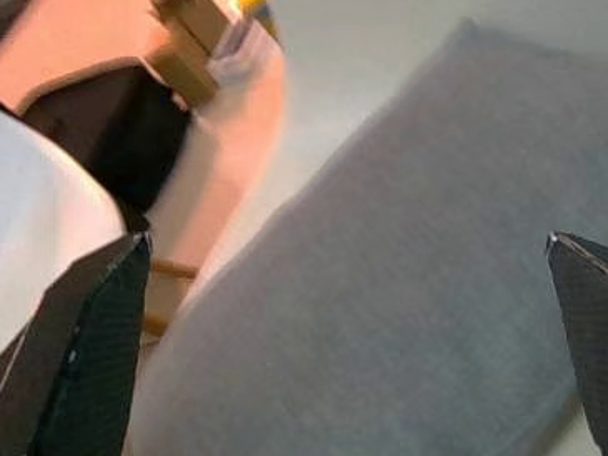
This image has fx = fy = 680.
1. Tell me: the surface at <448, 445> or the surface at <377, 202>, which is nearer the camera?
the surface at <448, 445>
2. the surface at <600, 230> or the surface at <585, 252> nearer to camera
the surface at <585, 252>
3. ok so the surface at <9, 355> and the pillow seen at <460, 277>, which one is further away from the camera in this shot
the pillow seen at <460, 277>
